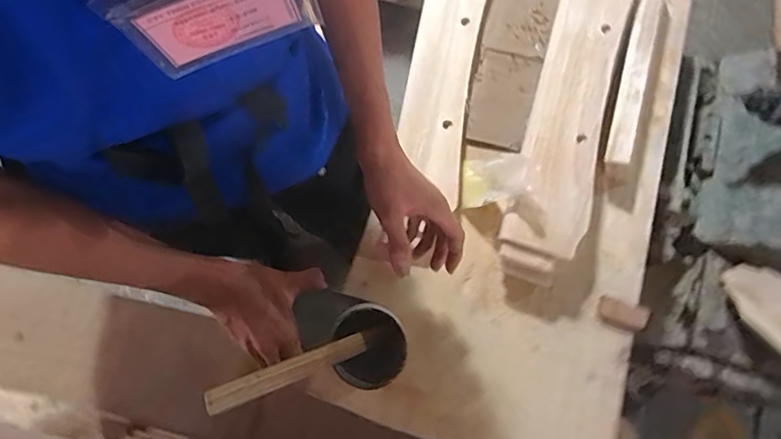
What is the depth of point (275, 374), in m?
0.485
